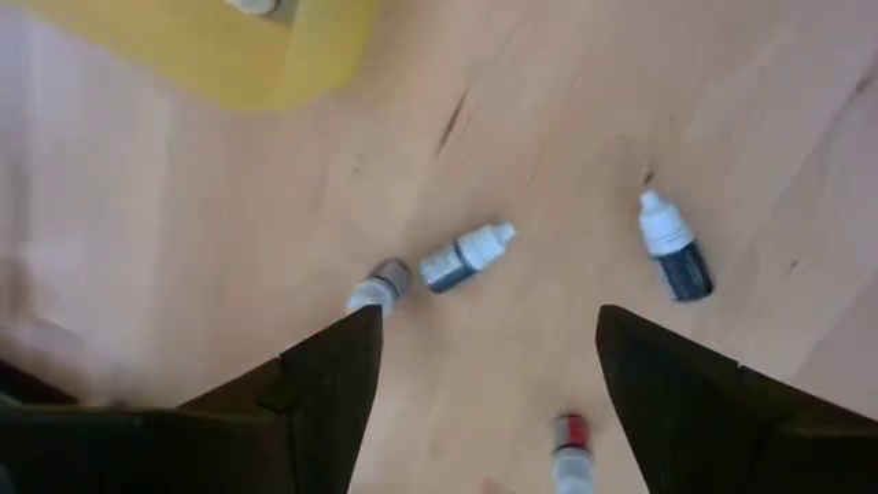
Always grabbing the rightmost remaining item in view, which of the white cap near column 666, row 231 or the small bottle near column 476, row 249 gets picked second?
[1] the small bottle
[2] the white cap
1
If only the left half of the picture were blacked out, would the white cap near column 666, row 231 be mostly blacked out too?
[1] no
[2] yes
1
